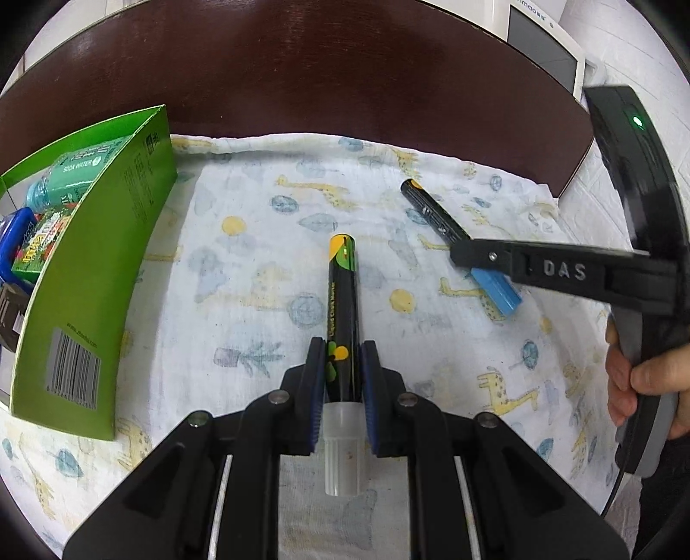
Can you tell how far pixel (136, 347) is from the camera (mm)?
102 millimetres.
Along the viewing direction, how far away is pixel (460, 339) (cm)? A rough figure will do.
15 centimetres.
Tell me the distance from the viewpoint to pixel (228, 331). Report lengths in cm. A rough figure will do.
12 centimetres.
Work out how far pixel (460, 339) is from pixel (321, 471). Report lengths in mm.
106 millimetres.
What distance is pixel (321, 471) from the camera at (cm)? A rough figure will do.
9 centimetres.
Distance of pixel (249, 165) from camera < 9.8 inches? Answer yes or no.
Yes.
